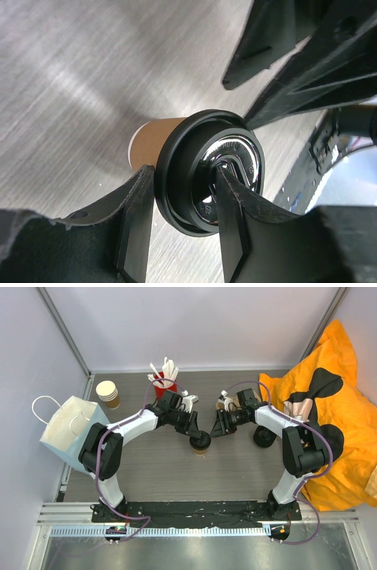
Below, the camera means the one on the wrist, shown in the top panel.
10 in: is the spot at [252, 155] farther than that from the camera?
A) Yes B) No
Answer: B
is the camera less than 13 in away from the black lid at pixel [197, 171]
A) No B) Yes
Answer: B
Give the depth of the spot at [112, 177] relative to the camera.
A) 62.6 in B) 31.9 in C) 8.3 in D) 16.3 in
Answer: C
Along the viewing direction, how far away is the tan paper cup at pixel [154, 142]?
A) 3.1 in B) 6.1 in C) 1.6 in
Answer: B
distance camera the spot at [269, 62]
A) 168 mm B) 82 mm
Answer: A
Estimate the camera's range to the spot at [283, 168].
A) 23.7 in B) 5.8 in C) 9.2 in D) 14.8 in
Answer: D
